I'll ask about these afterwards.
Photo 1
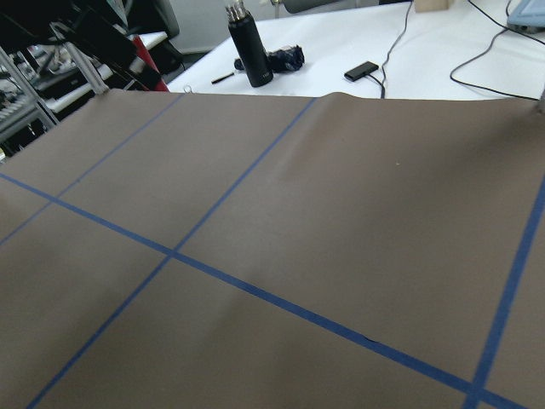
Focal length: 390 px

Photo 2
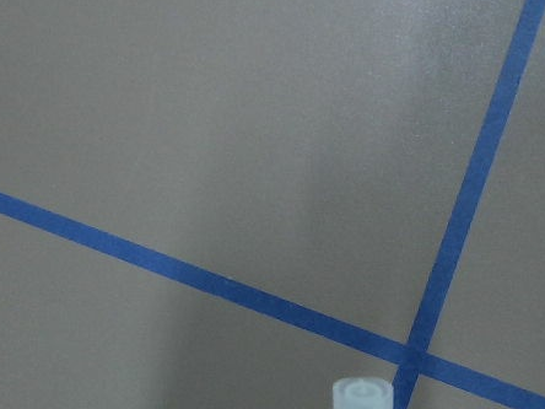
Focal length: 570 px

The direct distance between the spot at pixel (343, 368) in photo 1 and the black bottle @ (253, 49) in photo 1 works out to 0.706 meters.
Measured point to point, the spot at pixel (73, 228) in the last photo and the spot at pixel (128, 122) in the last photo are 0.060 meters apart.
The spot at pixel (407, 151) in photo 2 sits 0.267 meters from the camera.
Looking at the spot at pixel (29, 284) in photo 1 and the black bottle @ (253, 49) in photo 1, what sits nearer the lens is the spot at pixel (29, 284) in photo 1.
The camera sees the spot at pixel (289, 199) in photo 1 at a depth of 0.509 meters.
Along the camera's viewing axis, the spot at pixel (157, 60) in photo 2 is 0.292 meters out.
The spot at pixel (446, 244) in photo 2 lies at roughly 0.261 meters from the camera.
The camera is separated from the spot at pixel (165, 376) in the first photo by 0.411 meters.
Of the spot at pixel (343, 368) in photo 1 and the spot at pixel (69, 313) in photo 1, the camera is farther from the spot at pixel (69, 313) in photo 1.
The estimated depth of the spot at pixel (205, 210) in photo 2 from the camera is 0.283 meters.
